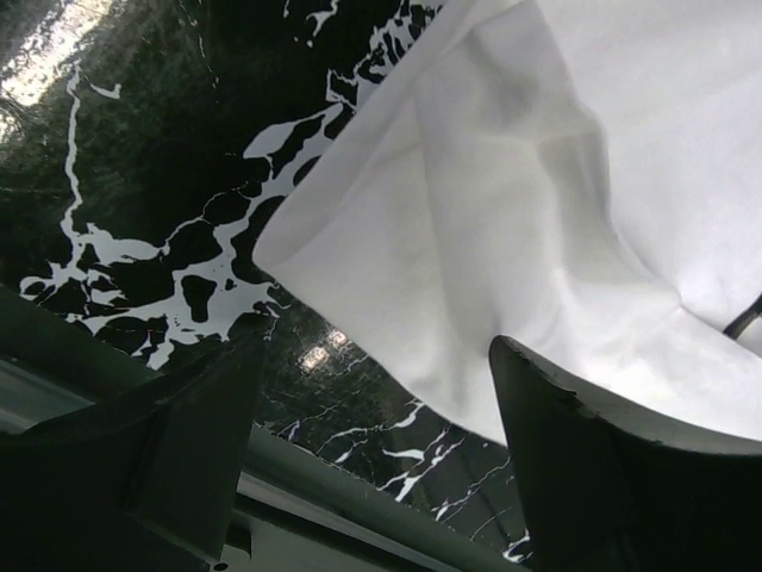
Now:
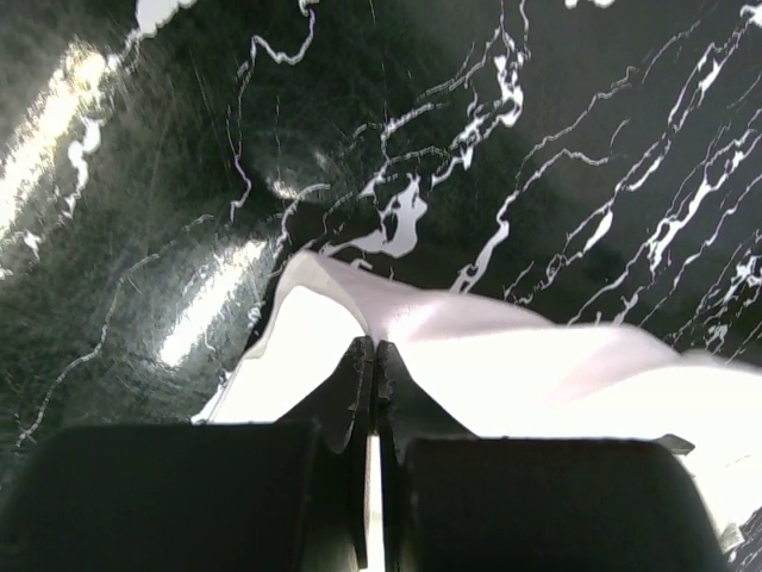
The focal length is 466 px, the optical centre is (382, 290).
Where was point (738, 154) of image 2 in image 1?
out of view
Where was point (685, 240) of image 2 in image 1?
out of view
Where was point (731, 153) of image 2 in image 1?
out of view
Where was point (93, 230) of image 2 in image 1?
out of view
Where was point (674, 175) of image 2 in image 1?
out of view
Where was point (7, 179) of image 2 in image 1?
out of view
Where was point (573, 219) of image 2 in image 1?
out of view
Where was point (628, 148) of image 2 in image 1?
out of view
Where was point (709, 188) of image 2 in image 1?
out of view
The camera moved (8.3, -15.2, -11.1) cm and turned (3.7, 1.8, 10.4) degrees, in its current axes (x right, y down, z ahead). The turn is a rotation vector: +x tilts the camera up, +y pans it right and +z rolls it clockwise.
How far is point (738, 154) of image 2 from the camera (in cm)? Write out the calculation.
Same point in image 1: out of view, so can't triangulate
Depth by eye ≈ 29.0 cm
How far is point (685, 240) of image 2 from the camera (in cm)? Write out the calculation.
Same point in image 1: out of view, so can't triangulate
Depth by eye ≈ 30.5 cm
